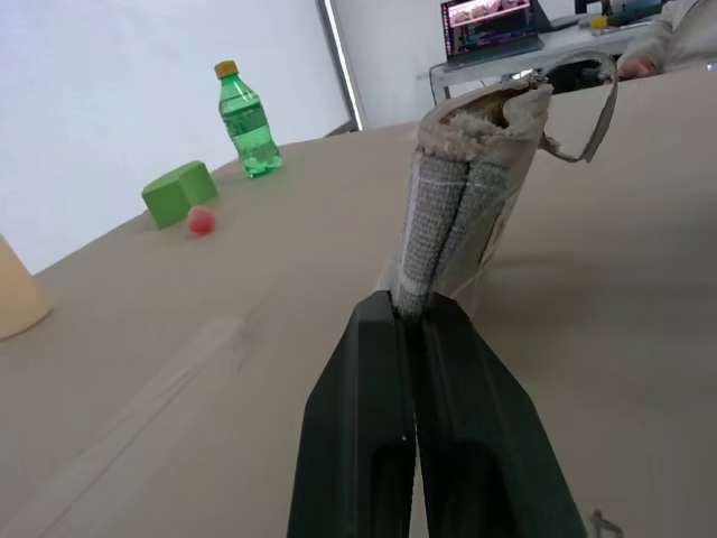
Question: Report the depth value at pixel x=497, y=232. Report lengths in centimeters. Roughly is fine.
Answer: I'd estimate 9 centimeters.

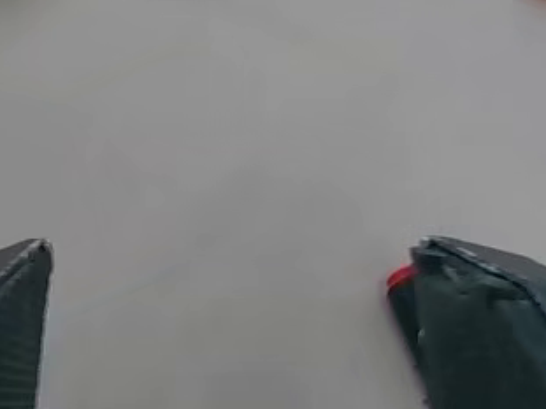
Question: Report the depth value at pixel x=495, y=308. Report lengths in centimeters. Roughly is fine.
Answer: I'd estimate 8 centimeters.

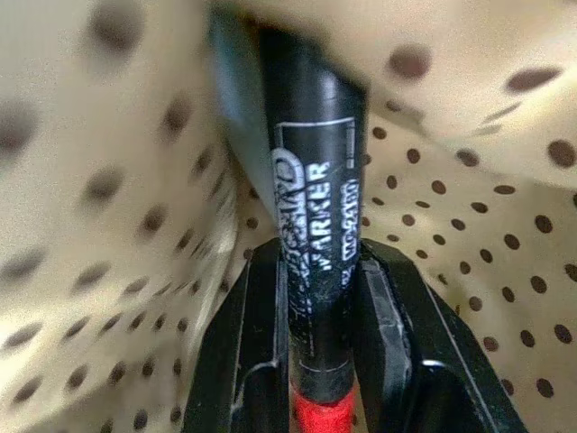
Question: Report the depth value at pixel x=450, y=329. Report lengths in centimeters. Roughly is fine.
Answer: I'd estimate 6 centimeters.

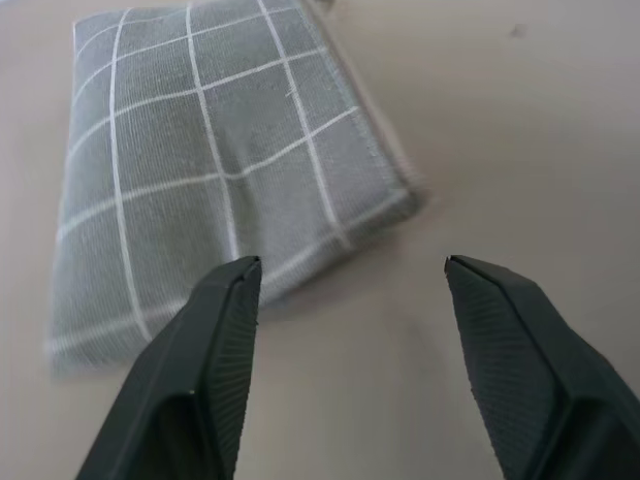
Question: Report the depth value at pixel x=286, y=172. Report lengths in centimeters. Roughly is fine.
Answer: I'd estimate 14 centimeters.

